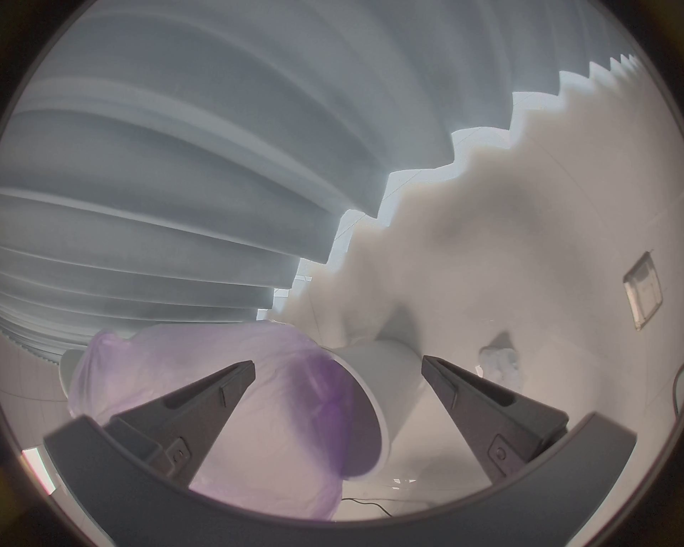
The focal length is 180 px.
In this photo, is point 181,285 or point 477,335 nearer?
point 477,335

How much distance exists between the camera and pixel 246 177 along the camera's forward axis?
31.9cm

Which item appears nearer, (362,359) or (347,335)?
(362,359)

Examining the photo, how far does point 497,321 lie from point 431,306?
14.1cm

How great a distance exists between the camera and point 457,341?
331mm

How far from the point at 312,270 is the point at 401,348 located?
40.4 centimetres

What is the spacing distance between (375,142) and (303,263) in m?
0.473

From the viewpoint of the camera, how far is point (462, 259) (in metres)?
0.346

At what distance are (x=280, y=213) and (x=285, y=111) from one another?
0.723ft

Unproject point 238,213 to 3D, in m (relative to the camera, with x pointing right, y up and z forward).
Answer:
(-0.209, 0.125, 0.335)

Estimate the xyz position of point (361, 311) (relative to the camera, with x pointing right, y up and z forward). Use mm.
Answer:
(55, -99, 496)

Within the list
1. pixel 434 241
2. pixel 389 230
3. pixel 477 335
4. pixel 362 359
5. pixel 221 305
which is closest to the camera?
pixel 362 359

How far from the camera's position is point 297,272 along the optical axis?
27.78 inches

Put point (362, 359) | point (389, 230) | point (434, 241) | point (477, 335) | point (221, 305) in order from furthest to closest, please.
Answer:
point (221, 305)
point (389, 230)
point (434, 241)
point (477, 335)
point (362, 359)

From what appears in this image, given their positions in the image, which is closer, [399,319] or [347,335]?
[399,319]

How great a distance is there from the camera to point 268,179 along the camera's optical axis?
352 mm

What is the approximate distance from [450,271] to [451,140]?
28.1cm

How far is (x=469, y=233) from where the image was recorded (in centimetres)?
33.9

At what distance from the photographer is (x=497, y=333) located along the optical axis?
281mm

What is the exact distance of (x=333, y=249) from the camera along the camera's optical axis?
0.594 metres

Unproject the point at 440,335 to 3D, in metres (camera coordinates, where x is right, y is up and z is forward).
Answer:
(0.212, -0.129, 0.356)

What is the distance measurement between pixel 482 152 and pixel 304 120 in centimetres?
40.2

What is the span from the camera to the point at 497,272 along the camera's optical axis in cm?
29.7
